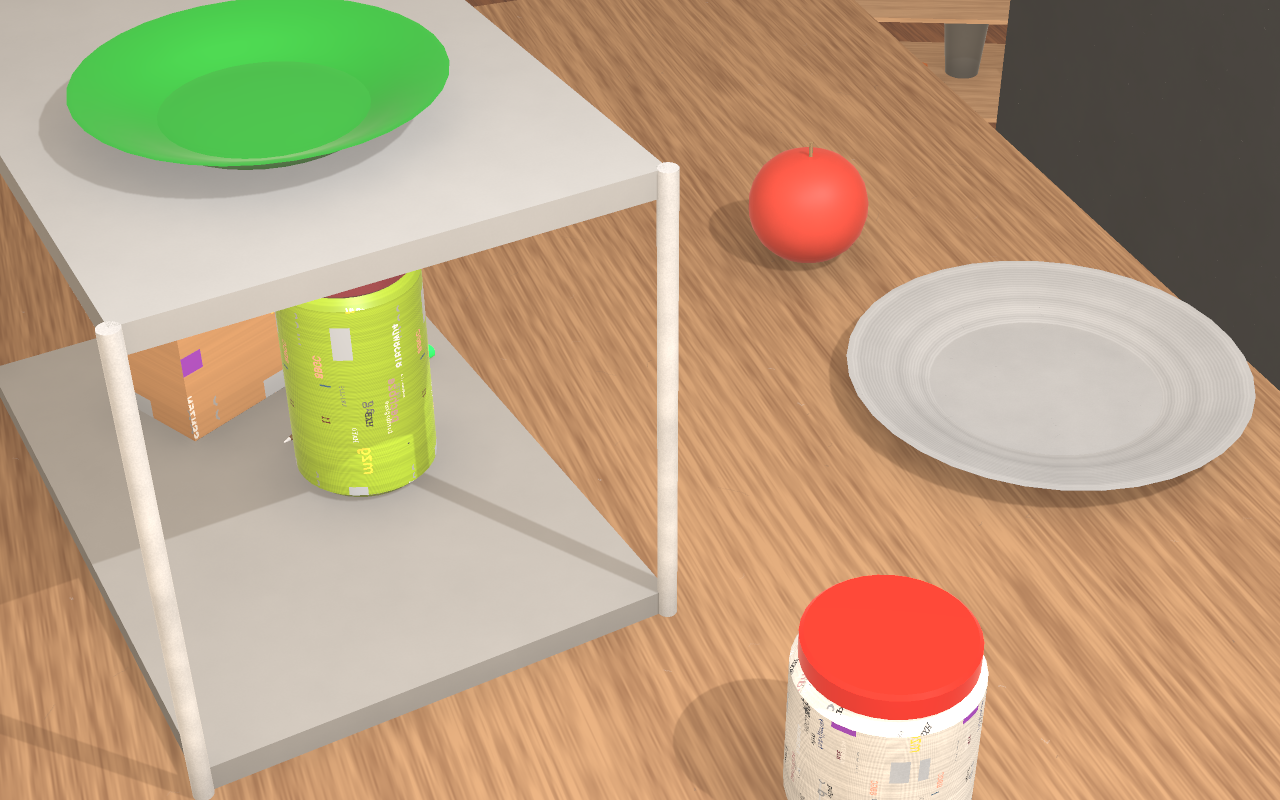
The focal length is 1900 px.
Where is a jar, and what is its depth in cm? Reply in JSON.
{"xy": [360, 387], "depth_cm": 100.5}
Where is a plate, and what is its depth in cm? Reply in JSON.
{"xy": [1051, 375], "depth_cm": 116.4}
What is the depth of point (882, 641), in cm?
83.3
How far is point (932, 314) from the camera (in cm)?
120.7
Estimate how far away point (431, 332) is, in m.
1.189
